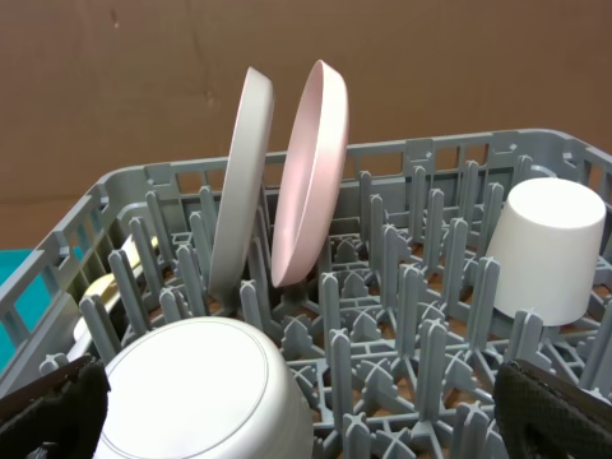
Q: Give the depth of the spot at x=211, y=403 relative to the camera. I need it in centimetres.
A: 18.7 cm
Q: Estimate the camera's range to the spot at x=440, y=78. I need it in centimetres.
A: 55.3 cm
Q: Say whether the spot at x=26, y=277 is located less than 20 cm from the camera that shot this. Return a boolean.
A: false
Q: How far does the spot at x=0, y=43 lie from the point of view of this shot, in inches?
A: 21.3 in
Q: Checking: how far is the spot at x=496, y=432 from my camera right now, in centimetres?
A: 24.1 cm
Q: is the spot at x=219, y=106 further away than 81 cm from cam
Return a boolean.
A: false
